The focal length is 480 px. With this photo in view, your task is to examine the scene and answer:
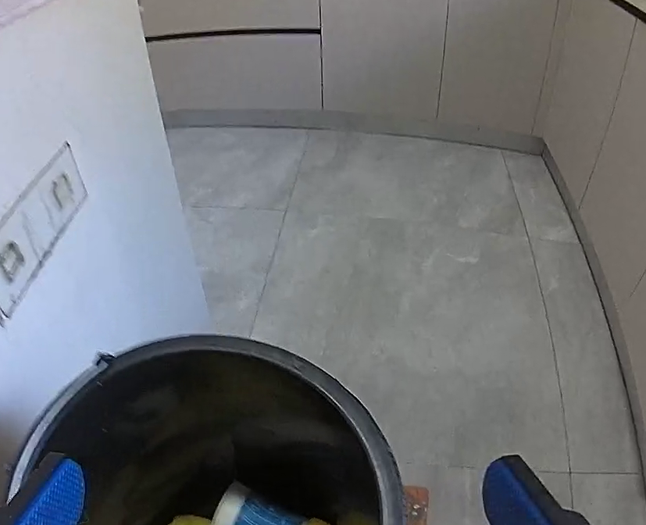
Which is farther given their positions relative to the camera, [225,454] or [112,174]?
[112,174]

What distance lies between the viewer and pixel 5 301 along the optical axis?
369 millimetres

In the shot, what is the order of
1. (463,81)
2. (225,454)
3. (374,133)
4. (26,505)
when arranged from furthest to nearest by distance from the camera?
(374,133)
(463,81)
(225,454)
(26,505)

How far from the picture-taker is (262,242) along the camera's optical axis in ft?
4.578

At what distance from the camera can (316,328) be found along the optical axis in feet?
3.835

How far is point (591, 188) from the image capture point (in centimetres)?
128.3

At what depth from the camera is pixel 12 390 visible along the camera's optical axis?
379mm

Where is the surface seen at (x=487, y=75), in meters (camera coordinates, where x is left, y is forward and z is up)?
(-0.606, 1.600, 0.696)

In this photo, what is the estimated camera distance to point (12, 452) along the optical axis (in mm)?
372

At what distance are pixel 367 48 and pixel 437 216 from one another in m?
0.661

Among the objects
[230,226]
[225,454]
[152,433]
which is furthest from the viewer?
[230,226]

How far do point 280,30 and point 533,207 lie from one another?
107.4 centimetres

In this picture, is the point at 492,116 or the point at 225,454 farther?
the point at 492,116

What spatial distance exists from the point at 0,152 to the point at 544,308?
126.9cm

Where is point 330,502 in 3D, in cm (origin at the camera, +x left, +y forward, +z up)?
(-0.8, 35.1, -19.2)

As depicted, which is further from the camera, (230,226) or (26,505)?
(230,226)

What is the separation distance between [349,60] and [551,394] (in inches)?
50.70

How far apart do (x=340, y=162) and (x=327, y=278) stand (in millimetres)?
573

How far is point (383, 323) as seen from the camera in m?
1.184

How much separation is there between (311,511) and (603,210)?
4.004ft

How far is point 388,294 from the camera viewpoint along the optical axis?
125.0 cm

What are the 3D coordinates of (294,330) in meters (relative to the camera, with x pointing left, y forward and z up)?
(0.068, 1.164, -0.167)

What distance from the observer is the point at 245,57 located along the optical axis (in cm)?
167.5
